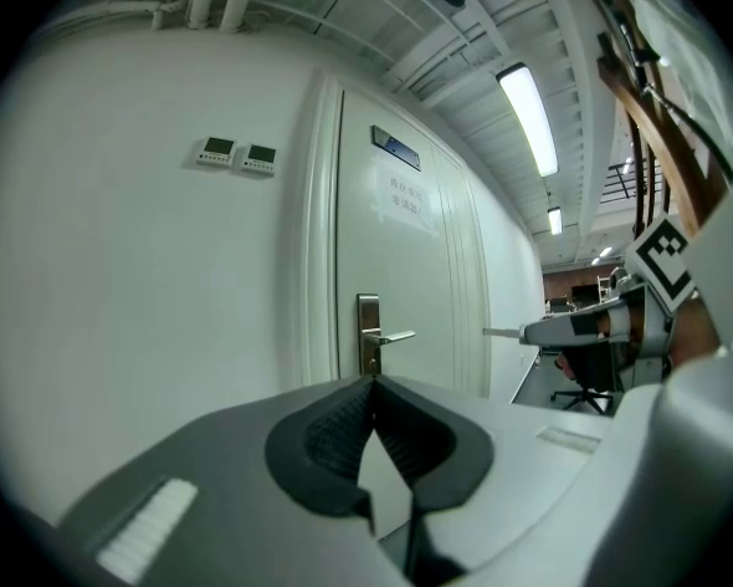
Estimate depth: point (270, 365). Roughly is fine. 36 centimetres
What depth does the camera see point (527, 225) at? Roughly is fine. 256 centimetres
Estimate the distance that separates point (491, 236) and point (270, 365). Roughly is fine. 149 centimetres
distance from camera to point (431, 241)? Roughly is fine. 71 centimetres
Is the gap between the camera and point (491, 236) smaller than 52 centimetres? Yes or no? no
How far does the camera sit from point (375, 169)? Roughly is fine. 58 centimetres
